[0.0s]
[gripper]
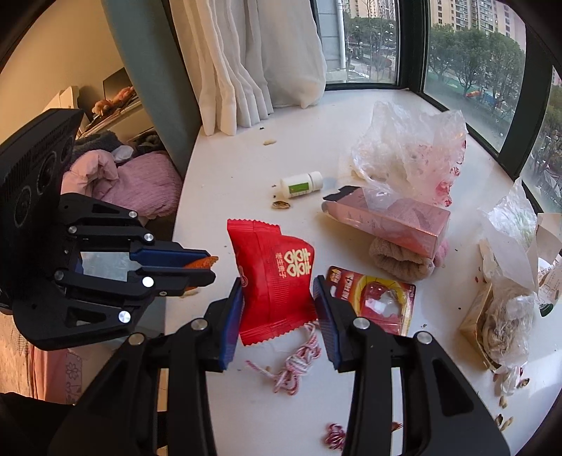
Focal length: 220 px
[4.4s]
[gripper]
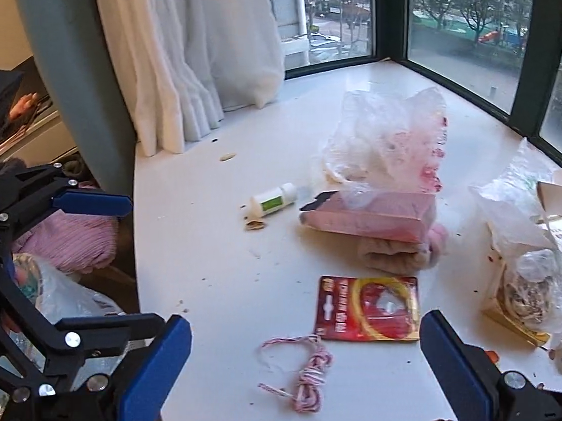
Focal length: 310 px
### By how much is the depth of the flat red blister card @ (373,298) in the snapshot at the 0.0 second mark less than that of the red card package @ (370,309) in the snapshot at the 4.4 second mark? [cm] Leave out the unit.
10.3

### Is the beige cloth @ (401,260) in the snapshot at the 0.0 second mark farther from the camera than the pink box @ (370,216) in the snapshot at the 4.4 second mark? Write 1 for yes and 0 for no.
0

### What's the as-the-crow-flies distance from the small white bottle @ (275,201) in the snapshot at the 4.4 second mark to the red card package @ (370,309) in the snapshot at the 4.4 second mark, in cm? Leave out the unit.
19.7

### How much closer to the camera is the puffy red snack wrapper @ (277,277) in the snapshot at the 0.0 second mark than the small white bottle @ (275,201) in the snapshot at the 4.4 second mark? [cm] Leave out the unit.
32.4

